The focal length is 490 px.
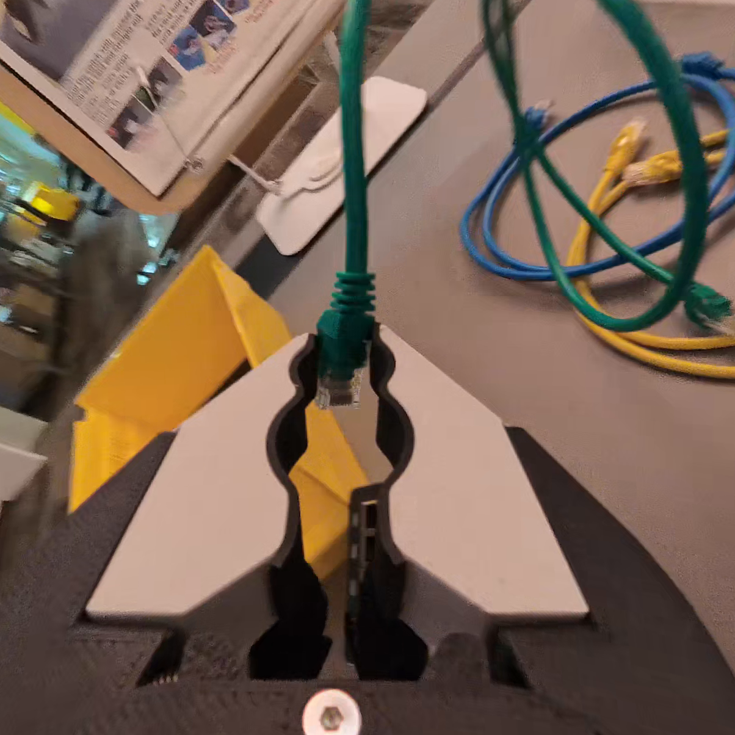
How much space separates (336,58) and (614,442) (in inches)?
17.81

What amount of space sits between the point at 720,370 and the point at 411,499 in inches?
8.73

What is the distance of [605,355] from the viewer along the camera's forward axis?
0.281m

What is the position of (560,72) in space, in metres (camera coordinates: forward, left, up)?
(0.411, -0.154, 0.237)

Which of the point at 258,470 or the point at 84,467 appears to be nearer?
the point at 258,470

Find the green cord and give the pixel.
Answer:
(354,148)

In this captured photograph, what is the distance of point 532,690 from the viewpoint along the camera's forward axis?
5.6cm

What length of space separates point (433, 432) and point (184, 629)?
0.053 meters

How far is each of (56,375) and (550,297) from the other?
157.53 inches

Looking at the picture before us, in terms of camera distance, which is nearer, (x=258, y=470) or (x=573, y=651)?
(x=573, y=651)

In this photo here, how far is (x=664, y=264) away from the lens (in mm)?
284

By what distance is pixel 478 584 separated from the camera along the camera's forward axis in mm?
67

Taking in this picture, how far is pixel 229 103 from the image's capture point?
0.431 metres

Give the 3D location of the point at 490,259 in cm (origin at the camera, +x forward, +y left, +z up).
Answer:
(36.6, -8.9, 7.8)

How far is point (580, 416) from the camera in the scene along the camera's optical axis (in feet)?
0.897

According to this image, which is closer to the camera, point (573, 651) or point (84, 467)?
point (573, 651)

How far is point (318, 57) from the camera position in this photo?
276.2 cm

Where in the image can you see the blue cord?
(625, 262)

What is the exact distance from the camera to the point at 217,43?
41.9 cm
